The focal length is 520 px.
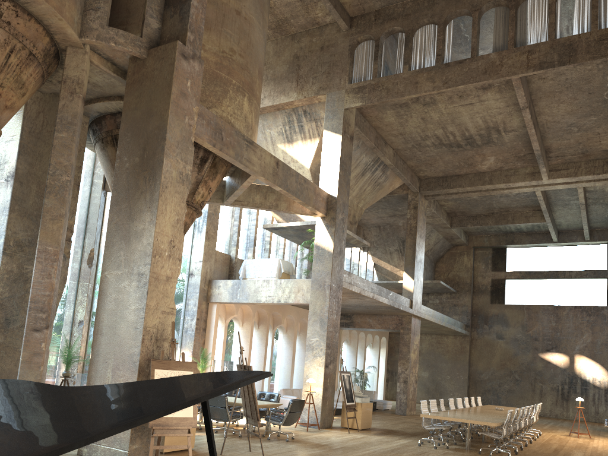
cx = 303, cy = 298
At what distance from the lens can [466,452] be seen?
11.5 meters

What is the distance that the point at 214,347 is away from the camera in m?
16.4

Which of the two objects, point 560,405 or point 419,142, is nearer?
point 419,142

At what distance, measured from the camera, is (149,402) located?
1202 millimetres

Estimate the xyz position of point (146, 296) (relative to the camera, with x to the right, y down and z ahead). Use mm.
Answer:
(-2300, -29, 7641)

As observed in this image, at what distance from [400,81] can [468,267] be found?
1663 cm

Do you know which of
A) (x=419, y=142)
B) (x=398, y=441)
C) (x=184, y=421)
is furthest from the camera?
(x=419, y=142)

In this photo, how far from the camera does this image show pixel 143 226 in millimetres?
7899

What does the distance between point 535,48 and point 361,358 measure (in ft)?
56.0

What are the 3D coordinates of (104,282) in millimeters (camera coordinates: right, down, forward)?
(-3111, -244, 8150)

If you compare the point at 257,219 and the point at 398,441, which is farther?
the point at 257,219

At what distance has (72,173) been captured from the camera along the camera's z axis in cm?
822

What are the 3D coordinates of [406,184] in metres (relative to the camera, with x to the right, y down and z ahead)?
(3.97, -4.40, 20.23)

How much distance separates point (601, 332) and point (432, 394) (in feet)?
28.9

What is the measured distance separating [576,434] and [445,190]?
10045mm

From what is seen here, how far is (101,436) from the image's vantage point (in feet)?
3.31

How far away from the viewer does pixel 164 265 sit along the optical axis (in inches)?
312

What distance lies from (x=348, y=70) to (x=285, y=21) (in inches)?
101

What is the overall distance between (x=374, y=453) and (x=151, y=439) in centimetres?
492

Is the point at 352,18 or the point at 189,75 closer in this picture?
the point at 189,75

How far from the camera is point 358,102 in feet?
47.2

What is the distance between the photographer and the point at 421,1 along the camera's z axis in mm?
13860

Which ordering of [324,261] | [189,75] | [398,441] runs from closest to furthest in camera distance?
[189,75], [398,441], [324,261]
